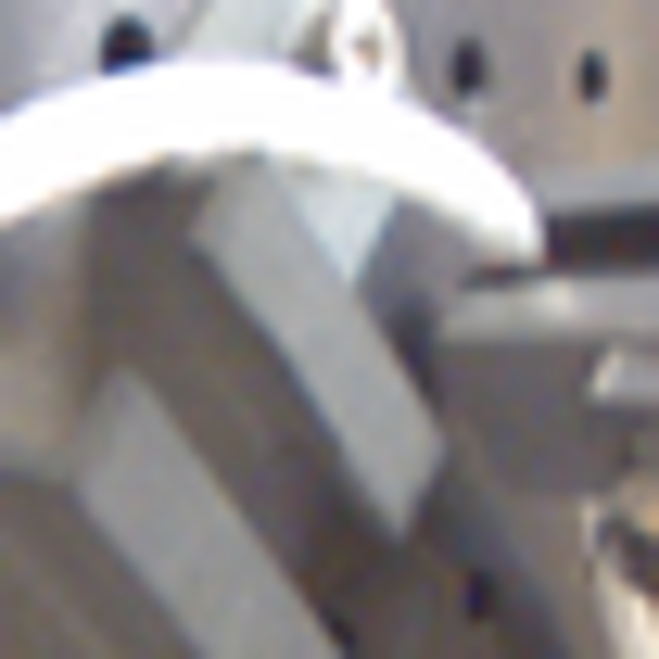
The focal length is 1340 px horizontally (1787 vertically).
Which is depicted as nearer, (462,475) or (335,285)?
(335,285)

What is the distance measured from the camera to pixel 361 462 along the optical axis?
0.110 meters

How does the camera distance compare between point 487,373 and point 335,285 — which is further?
point 487,373

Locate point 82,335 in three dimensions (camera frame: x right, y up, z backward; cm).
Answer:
(-2.2, 0.0, -11.9)

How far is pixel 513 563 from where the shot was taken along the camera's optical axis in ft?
0.534

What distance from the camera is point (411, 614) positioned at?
0.151 meters

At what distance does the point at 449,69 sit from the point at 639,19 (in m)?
0.033

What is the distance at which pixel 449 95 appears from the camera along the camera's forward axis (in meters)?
0.154

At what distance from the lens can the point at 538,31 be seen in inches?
6.46

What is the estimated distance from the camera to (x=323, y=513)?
142mm

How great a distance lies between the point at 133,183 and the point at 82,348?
0.012 metres

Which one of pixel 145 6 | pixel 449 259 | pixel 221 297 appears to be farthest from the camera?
pixel 449 259

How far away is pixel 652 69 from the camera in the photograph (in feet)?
0.590

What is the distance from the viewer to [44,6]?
0.120 m

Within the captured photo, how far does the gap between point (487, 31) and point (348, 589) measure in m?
0.053

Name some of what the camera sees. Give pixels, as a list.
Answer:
- slanted fixture (221, 462)

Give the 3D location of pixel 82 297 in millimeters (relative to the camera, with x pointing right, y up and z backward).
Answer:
(-22, 2, -119)

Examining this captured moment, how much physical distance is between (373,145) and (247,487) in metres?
0.034
